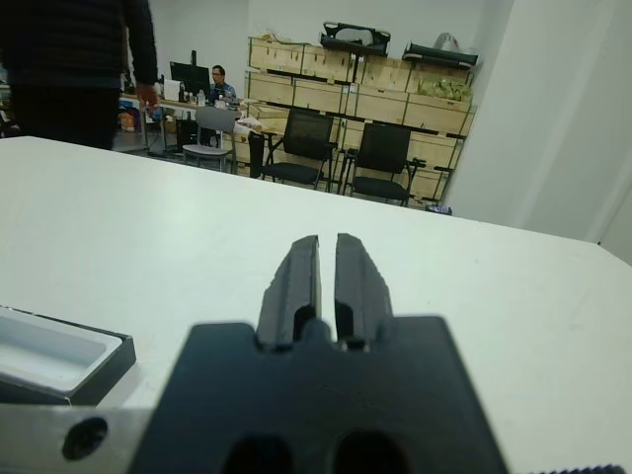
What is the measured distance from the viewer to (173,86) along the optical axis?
3.159 m

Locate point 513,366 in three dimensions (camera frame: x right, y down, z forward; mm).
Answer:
(158, 96, 246)

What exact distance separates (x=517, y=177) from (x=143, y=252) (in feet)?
8.630

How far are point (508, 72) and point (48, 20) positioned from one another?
248.4 cm

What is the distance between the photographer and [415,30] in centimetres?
244.4

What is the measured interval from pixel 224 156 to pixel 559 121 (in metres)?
2.484

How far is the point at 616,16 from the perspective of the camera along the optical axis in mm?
1717

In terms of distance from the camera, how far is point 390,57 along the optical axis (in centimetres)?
236.0

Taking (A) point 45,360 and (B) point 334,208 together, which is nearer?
(A) point 45,360

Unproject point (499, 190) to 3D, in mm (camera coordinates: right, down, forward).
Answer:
(1378, -504, 2330)

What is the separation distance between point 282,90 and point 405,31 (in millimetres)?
1161

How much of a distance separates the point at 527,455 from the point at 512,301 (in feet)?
0.665

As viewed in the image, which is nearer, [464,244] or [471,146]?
[464,244]

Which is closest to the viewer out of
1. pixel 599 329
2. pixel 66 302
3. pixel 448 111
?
pixel 66 302

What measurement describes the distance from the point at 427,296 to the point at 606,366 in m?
0.168

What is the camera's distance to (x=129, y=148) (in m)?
3.417

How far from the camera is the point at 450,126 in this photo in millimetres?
2349

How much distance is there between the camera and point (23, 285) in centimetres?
23.9

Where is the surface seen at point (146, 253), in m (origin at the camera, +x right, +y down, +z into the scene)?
(-0.195, 0.000, 0.318)

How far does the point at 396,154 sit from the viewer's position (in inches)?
93.62

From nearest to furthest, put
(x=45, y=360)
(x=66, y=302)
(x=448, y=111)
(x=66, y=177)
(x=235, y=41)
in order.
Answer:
(x=45, y=360), (x=66, y=302), (x=66, y=177), (x=448, y=111), (x=235, y=41)

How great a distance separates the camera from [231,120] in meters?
2.455
